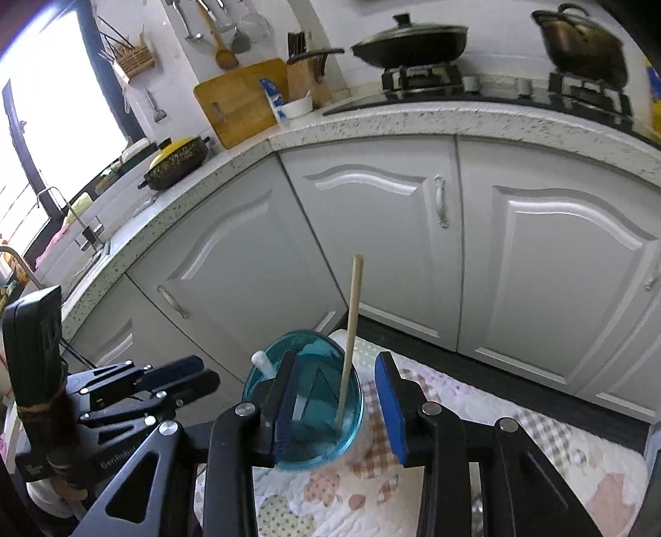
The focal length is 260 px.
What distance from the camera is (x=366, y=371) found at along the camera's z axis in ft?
1.087

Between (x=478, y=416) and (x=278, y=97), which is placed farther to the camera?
(x=278, y=97)

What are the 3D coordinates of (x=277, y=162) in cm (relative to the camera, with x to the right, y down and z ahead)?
(-13.8, -28.2, 63.9)

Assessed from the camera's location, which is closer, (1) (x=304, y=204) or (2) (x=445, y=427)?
(2) (x=445, y=427)

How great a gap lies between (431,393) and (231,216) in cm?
54.8

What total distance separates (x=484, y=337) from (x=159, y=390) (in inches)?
28.19

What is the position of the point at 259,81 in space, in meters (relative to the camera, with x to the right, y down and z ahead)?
(-0.261, -0.701, 0.757)

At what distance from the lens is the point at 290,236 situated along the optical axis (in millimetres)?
739

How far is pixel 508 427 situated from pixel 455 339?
2.391 ft

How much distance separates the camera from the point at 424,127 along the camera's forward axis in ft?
1.108

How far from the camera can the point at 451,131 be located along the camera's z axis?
1.030 feet

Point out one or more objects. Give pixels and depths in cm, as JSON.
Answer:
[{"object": "chopstick", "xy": [352, 328], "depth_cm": 18.7}, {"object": "cup", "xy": [318, 345], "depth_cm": 23.5}]

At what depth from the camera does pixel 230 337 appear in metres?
0.653

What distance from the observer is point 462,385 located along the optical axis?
26.9cm

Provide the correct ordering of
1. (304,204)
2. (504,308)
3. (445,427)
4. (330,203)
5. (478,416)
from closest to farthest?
1. (445,427)
2. (478,416)
3. (504,308)
4. (330,203)
5. (304,204)

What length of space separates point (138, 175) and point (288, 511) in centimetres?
112.1

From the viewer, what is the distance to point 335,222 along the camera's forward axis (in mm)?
695

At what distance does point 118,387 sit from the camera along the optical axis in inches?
5.32
